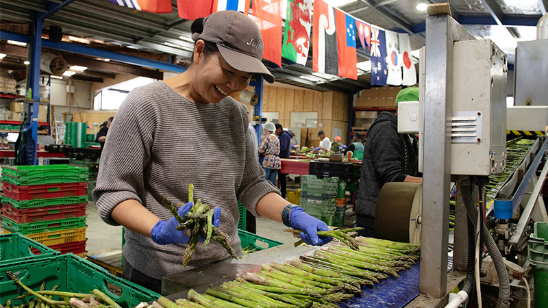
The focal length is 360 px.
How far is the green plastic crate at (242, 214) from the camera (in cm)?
506.2
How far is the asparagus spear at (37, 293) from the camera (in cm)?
157.9
